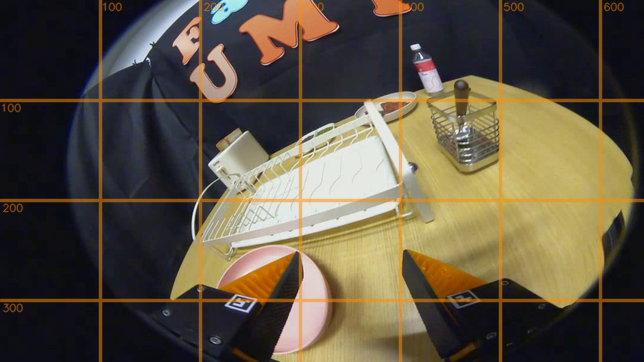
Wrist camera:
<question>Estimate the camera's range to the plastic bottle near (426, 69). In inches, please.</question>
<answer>16.1</answer>
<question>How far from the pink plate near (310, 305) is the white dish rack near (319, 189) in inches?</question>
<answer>10.0</answer>
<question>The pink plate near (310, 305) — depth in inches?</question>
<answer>7.4</answer>
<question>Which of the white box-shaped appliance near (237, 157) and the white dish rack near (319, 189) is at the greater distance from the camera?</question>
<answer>white box-shaped appliance</answer>
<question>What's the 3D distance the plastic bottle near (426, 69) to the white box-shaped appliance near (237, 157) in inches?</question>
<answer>25.2</answer>
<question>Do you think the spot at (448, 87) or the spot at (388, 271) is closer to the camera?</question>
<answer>spot at (388, 271)</answer>
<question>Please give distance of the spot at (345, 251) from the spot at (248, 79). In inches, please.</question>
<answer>32.3</answer>
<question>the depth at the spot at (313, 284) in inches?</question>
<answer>8.2</answer>
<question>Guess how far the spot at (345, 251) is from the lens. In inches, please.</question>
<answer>9.6</answer>
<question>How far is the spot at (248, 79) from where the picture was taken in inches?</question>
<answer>27.0</answer>
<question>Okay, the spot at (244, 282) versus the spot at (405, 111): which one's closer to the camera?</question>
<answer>spot at (244, 282)</answer>
